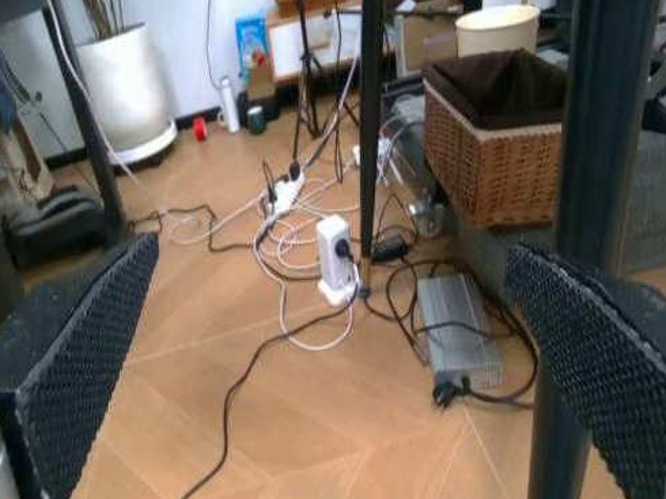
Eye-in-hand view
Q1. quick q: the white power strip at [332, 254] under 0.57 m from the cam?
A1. no

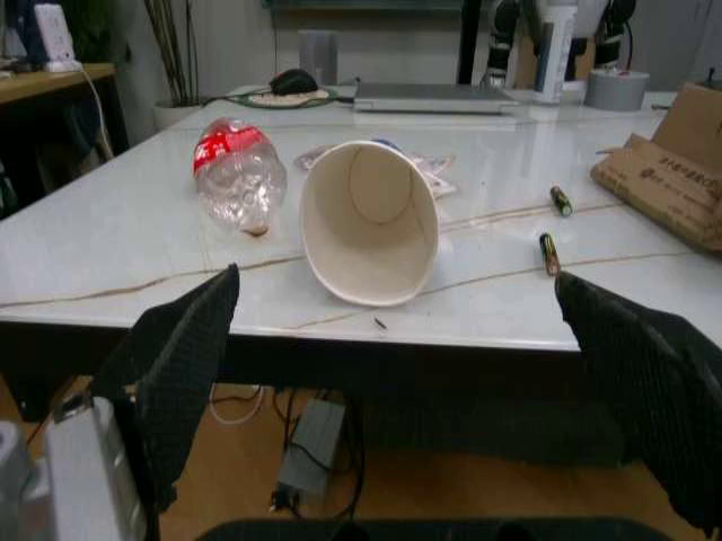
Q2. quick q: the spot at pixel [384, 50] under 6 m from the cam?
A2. yes

